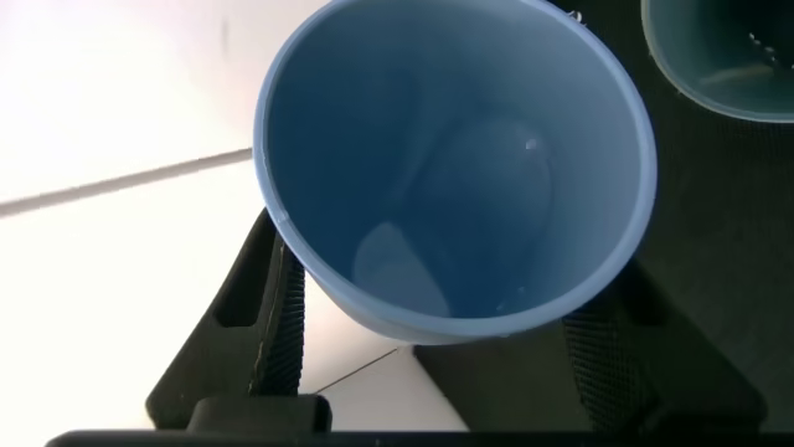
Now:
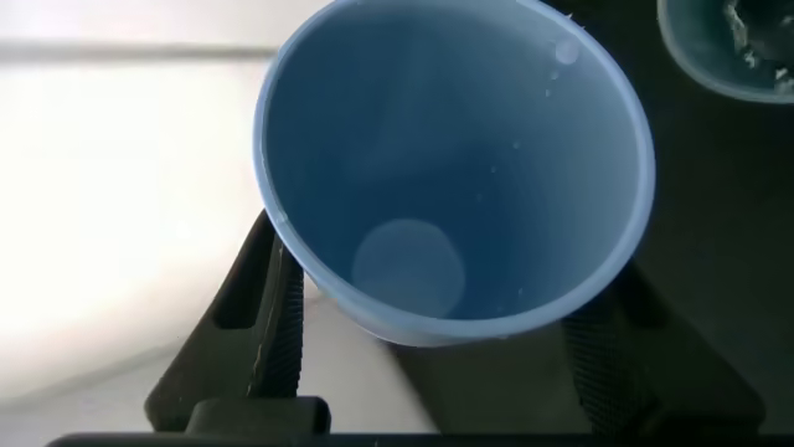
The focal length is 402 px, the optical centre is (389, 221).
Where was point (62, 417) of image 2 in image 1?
out of view
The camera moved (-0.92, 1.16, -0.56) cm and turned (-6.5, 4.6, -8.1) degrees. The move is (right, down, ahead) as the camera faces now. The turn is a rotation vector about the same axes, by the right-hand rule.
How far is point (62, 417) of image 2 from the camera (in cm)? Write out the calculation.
Same point in image 1: out of view, so can't triangulate
Estimated depth ≈ 45.4 cm
